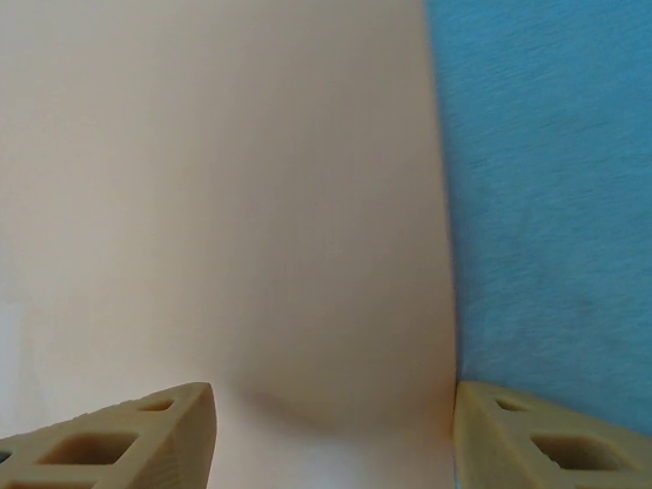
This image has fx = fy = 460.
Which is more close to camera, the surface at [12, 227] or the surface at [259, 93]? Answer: The surface at [259, 93]
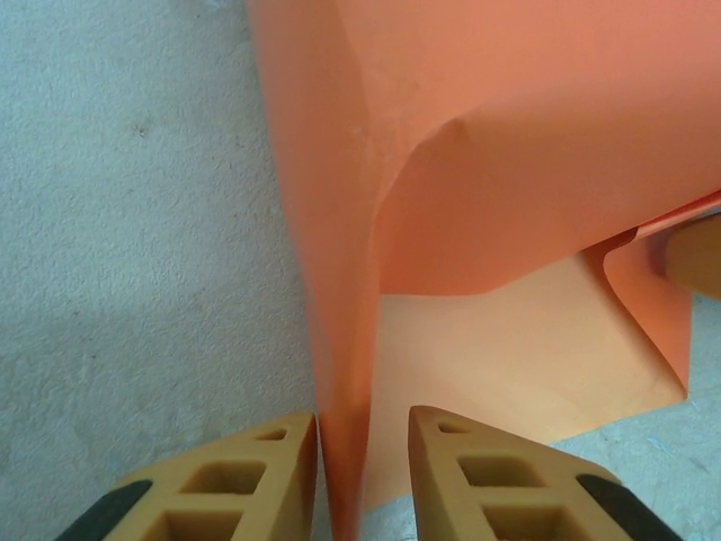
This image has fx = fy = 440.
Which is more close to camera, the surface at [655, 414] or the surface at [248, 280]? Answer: The surface at [248, 280]
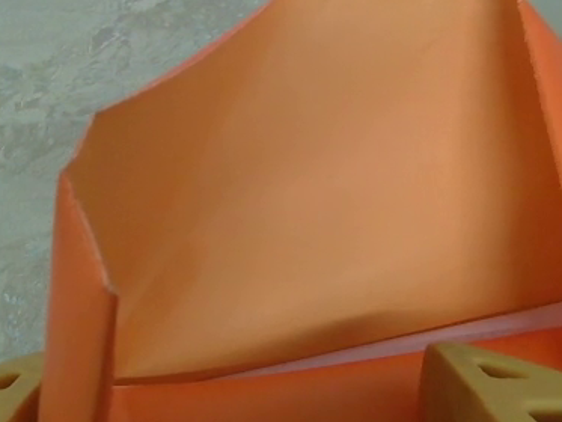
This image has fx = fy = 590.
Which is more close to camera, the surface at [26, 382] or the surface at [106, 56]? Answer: The surface at [26, 382]
